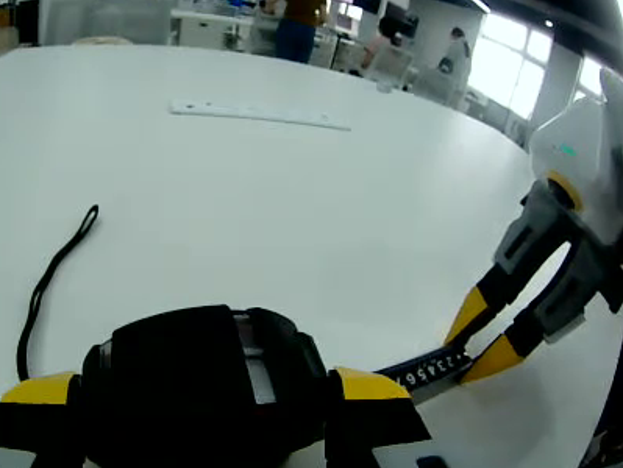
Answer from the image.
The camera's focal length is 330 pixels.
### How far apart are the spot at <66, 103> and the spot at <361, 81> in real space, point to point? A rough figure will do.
0.96m.

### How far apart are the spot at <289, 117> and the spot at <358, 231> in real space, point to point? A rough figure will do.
0.27m.

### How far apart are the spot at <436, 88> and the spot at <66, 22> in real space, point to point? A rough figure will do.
3.46m.

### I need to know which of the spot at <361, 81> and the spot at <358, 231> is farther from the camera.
The spot at <361, 81>.

